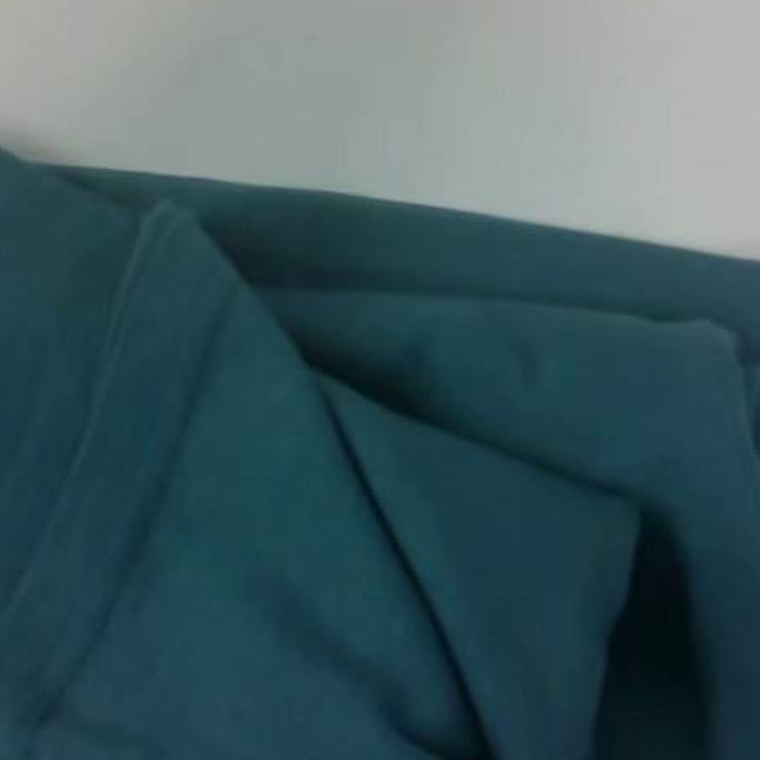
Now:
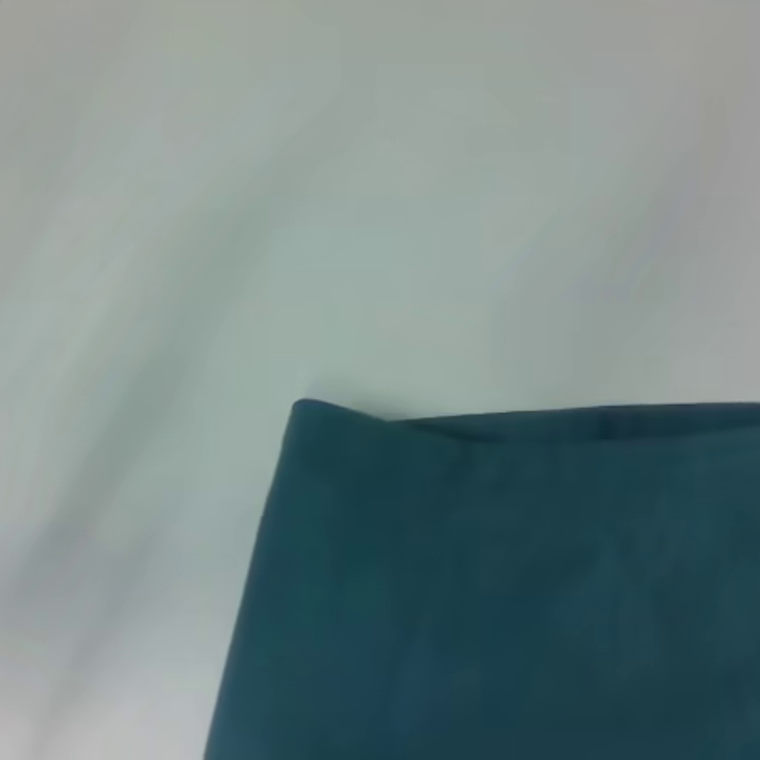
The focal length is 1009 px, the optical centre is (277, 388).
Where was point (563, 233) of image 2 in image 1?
[280, 9]
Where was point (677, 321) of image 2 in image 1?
[406, 146]
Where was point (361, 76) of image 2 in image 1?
out of view
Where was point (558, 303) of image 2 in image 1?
[265, 102]
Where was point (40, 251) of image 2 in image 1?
out of view
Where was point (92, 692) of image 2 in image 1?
out of view
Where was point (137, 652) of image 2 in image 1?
out of view
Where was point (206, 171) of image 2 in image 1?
out of view
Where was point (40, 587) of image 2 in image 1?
out of view
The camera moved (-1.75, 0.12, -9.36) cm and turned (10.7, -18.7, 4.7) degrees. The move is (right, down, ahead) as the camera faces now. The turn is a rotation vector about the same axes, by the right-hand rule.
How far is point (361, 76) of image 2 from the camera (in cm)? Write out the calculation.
Same point in image 1: out of view, so can't triangulate
Estimated depth ≈ 51.1 cm
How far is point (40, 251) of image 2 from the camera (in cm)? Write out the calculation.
Same point in image 1: out of view, so can't triangulate
Estimated depth ≈ 61.7 cm
